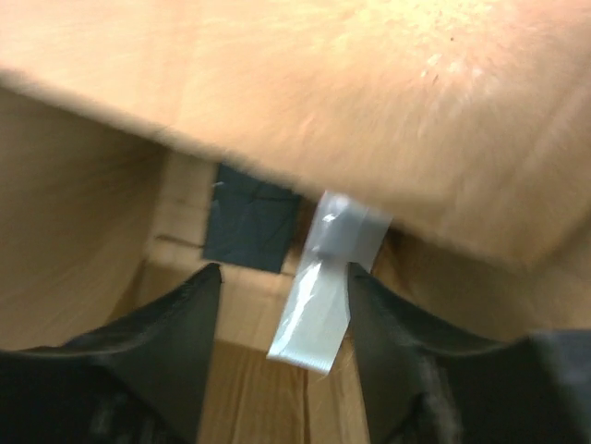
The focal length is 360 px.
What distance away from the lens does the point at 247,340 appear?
0.897 feet

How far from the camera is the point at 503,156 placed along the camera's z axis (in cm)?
7.0

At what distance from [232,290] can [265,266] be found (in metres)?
0.036

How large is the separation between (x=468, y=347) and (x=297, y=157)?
0.156ft

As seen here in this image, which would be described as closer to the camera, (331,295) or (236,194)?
(331,295)

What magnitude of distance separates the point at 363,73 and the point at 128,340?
7.0 cm

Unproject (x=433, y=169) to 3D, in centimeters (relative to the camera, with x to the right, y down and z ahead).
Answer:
(2.6, -1.0, 7.0)

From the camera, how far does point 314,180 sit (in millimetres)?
70

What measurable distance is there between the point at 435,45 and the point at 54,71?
0.067m

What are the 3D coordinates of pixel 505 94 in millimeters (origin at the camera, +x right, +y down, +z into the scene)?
(38, -23, 65)

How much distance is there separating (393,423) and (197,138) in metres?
0.073

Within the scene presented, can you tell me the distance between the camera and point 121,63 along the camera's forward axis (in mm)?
63

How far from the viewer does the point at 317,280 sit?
0.193 meters

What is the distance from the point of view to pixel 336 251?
187 mm

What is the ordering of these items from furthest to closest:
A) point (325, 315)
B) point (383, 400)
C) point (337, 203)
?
point (325, 315) > point (337, 203) > point (383, 400)

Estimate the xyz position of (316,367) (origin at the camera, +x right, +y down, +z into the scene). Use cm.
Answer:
(1.1, 8.4, 21.1)

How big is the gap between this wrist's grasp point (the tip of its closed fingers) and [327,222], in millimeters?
44

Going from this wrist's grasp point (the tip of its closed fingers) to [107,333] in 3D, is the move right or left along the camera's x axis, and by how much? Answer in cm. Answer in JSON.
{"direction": "left", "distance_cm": 3.7}

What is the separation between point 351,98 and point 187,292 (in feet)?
0.252

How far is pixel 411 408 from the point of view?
0.219 feet

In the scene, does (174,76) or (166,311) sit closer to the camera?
(174,76)

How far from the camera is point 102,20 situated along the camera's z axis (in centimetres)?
6.0

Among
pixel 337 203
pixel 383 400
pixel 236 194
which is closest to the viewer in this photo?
pixel 383 400

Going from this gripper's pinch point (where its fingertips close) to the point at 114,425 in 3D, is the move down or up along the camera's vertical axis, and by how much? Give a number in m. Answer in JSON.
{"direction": "down", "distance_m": 0.017}

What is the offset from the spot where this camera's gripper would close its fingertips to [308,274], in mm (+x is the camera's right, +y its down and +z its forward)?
(12, 7, 43)

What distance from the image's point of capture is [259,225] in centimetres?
23.5
